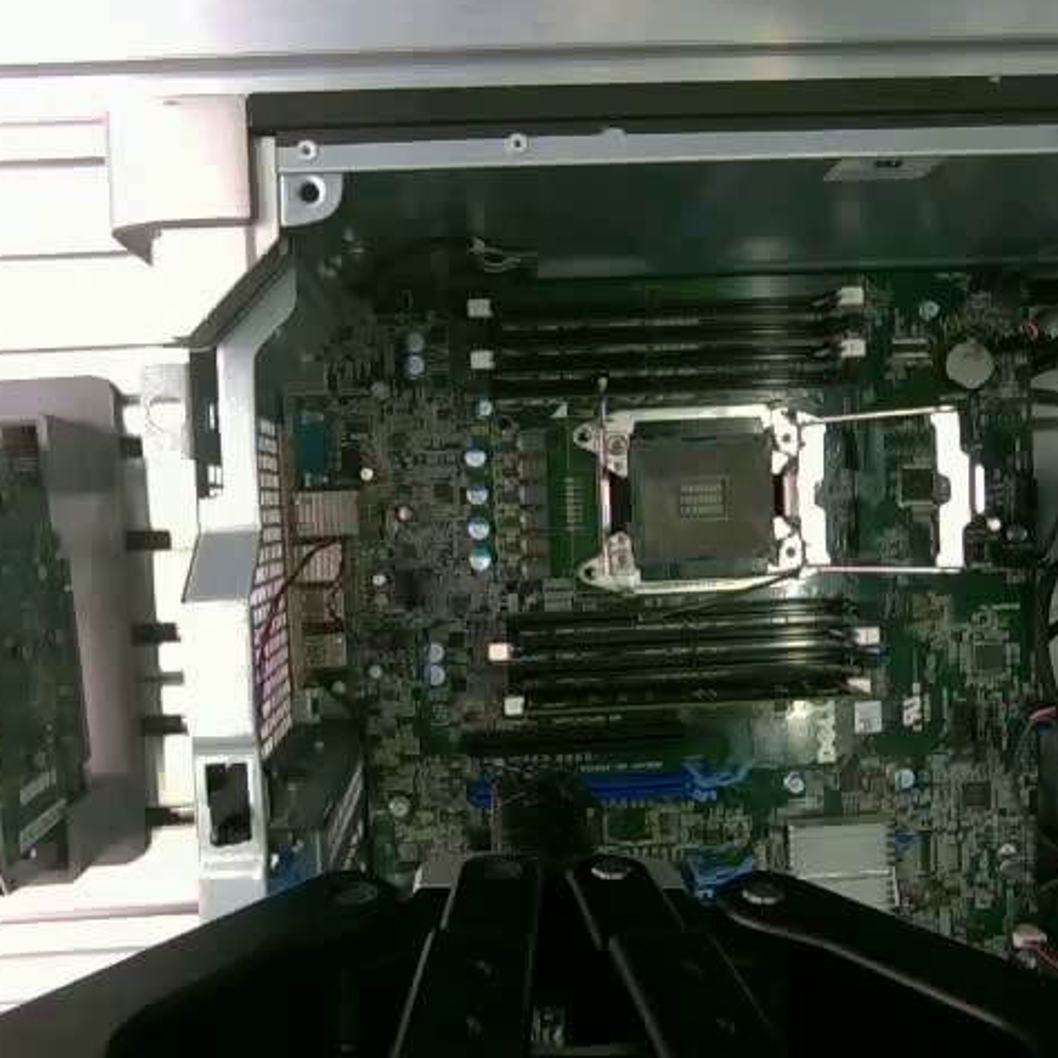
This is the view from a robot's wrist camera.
**Estimate where the square processor socket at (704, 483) is relative to the camera in 3D, returning x, y, z in cm with axes x right, y down, z forward.**
(8.3, -2.0, 36.0)

